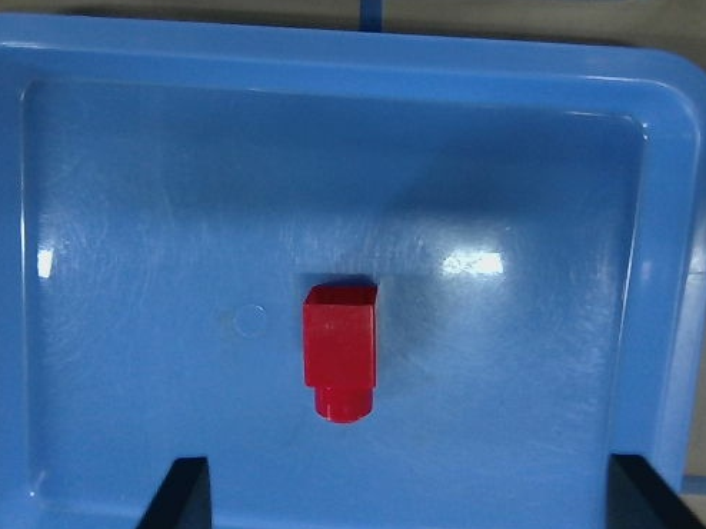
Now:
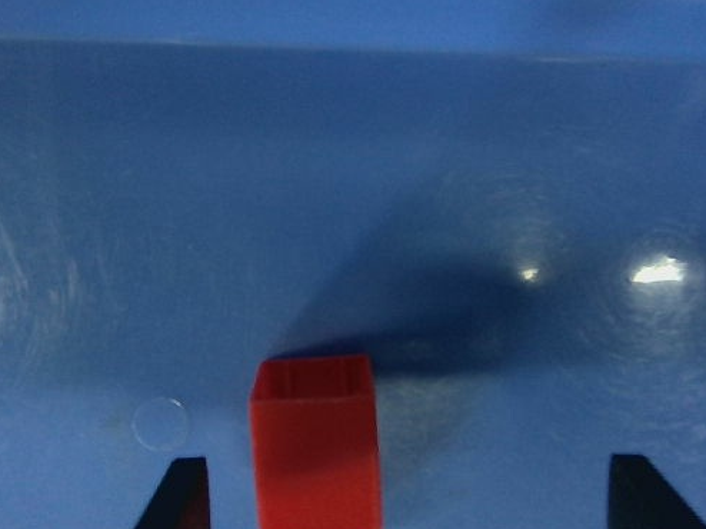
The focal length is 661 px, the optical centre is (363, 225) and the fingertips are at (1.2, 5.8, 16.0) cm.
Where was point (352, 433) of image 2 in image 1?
[361, 326]
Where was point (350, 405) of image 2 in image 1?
[363, 310]
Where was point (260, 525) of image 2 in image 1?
[305, 377]
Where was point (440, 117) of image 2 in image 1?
[433, 141]
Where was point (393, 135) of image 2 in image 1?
[402, 151]
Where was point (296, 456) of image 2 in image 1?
[327, 338]
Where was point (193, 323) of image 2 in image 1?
[272, 261]
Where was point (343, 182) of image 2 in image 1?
[368, 179]
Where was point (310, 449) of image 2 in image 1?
[336, 334]
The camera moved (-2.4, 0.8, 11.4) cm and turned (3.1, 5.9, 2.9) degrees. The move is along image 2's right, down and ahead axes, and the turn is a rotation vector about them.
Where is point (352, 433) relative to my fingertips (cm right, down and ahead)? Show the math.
In image 1: (361, 326)
Lens distortion: small
With the camera's turn undone = (361, 326) rotated by (-3.1, -5.9, -2.9) degrees = (298, 365)
Parallax in y = 365 - 433 = -68 px
Pixels from centre = 365 - 225 = 140 px
Depth = (focal length · move down - pixels from centre · move ahead) / parallax = (661 · 0.8 - 140 · 11.4) / (-68) = (528.8 - 1596) / (-68) = -1067.2 / (-68) = 15.7 cm
Right of the camera = (x - centre x) · depth / focal length = (352 - 363) · 15.7 / 661 = -0.3 cm
Down from the camera = (y - centre y) · depth / focal length = (433 - 225) · 15.7 / 661 = 4.9 cm
Offset = (right, down, depth) - fingertips = (-0.3, 4.9, 15.7) - (1.2, 5.8, 16.0) = (-1.5, -0.9, -0.3) cm
Would closing now pinch that exact spot? yes
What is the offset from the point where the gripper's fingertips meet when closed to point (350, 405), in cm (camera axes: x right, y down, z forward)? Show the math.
In image 1: (363, 310)
Lens distortion: small
With the camera's turn undone = (363, 310) rotated by (-3.1, -5.9, -2.9) degrees = (300, 349)
Parallax in y = 349 - 405 = -56 px
Pixels from centre = 349 - 225 = 124 px
Depth = (focal length · move down - pixels from centre · move ahead) / parallax = (661 · 0.8 - 124 · 11.4) / (-56) = (528.8 - 1413.6) / (-56) = -884.8 / (-56) = 15.8 cm
Right of the camera = (x - centre x) · depth / focal length = (350 - 363) · 15.8 / 661 = -0.3 cm
Down from the camera = (y - centre y) · depth / focal length = (405 - 225) · 15.8 / 661 = 4.3 cm
Offset = (right, down, depth) - fingertips = (-0.3, 4.3, 15.8) - (1.2, 5.8, 16.0) = (-1.5, -1.5, -0.2) cm
Would closing now pinch that exact spot? maybe
